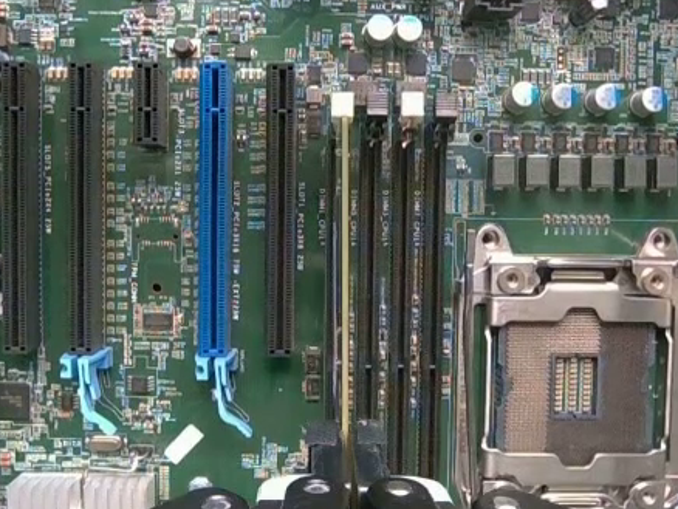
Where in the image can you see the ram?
[347, 296]

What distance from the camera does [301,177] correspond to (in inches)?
7.63

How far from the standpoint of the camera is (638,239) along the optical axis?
7.94 inches

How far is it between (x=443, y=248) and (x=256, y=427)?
0.08m

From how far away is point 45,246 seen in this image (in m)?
0.19

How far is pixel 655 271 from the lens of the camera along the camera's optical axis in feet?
0.65

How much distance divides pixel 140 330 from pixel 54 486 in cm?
5.5

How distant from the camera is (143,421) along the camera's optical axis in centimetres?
19.5

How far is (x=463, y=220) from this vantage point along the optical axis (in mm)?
198

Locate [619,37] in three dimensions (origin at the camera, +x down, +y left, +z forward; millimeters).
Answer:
(-70, -90, 198)

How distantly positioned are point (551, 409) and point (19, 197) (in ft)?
0.59

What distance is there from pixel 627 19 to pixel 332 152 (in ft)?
0.34

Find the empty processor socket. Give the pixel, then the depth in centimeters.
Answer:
[575,381], 20.1 centimeters

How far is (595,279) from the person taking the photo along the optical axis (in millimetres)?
198

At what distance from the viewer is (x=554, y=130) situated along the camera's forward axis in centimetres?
19.8

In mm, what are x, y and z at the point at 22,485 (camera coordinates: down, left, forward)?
(72, 99, 186)
